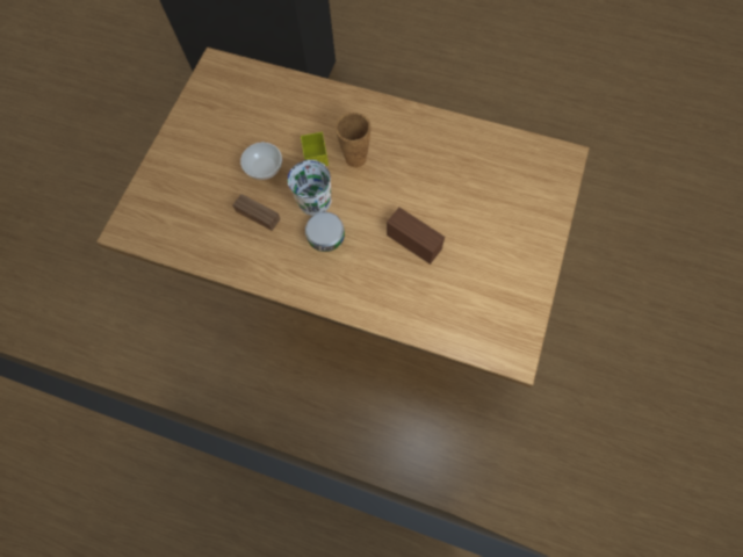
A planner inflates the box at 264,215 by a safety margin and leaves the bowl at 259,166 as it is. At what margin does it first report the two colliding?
47 mm

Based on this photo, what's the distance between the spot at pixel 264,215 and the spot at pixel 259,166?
146 mm

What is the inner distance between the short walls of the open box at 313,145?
62 mm

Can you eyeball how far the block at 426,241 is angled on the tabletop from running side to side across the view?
37 degrees

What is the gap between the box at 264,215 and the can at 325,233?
69 mm

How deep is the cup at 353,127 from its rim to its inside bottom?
118 mm

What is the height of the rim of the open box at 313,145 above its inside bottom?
42 mm

